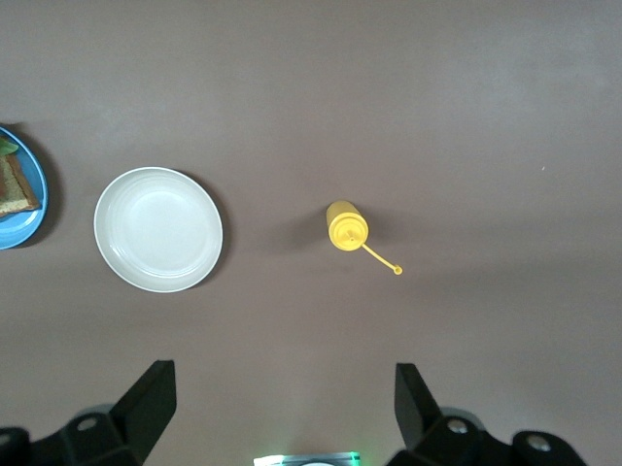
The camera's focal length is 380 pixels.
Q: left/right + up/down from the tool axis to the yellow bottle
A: 5.5 cm right, 3.1 cm up
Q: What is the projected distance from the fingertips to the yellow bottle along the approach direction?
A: 29.2 cm
